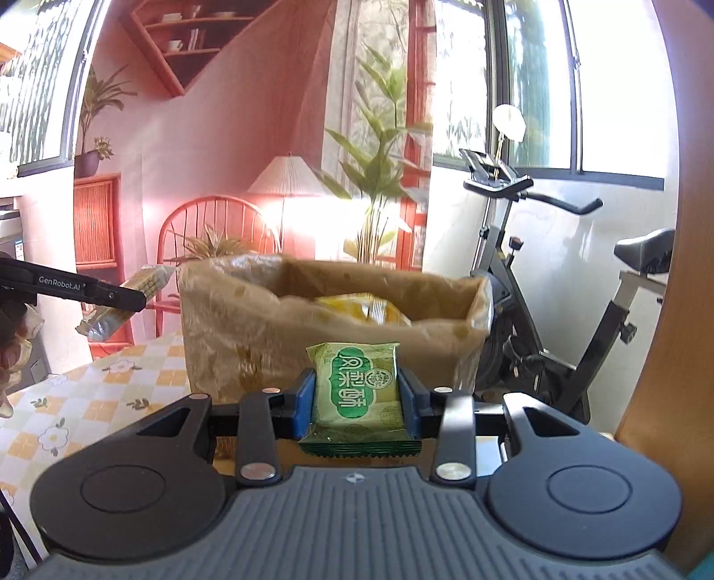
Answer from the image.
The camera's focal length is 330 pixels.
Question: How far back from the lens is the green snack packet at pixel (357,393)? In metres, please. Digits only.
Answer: 0.125

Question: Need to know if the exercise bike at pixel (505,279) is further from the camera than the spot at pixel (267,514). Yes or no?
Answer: Yes

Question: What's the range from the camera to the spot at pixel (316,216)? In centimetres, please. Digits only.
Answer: 103.3

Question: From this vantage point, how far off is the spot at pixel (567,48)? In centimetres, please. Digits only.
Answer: 100.4

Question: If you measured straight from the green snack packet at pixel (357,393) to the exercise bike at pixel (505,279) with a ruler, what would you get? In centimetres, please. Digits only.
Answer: 113.0

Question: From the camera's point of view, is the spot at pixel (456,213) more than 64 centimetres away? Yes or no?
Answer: Yes

